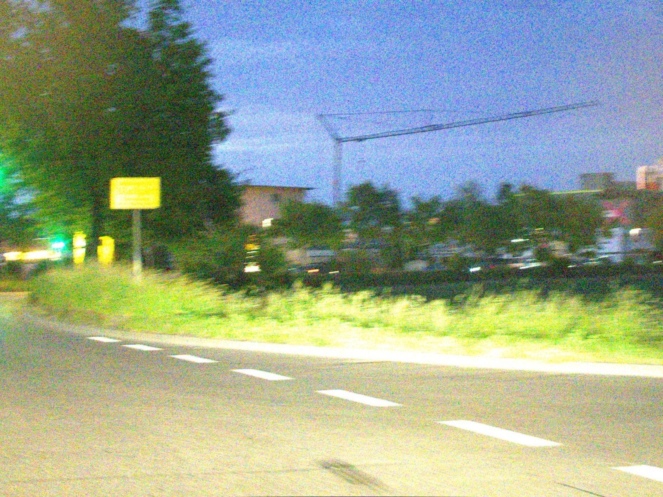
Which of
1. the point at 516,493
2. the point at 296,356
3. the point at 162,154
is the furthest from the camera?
the point at 162,154

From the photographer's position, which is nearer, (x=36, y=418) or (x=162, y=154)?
(x=36, y=418)

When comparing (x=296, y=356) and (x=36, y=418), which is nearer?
(x=36, y=418)

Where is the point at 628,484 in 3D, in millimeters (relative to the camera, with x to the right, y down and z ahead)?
(1772, 1399, 8467)

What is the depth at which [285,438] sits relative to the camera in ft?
35.9

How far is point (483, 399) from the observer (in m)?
13.5

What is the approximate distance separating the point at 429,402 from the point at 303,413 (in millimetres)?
1359

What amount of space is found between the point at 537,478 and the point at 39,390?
763 cm

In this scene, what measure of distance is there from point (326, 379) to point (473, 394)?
93.3 inches

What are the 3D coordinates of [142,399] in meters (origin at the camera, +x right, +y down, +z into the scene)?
(-1.85, 1.47, 13.93)

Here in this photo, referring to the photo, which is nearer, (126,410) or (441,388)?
(126,410)

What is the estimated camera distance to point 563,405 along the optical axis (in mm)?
12854

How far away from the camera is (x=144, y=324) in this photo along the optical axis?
25048mm

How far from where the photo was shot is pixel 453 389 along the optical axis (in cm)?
1437

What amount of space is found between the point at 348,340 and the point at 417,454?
9203 mm

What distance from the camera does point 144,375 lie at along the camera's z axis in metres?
16.7

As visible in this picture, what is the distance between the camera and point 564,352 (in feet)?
53.5

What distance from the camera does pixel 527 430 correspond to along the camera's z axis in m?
11.1

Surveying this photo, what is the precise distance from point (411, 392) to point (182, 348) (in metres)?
8.20

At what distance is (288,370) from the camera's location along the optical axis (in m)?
17.1

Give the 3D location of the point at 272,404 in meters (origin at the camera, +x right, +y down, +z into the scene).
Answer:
(-0.56, 1.46, 13.39)

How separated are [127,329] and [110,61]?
18.2m

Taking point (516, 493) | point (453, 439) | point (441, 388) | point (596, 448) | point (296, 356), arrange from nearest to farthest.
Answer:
point (516, 493), point (596, 448), point (453, 439), point (441, 388), point (296, 356)
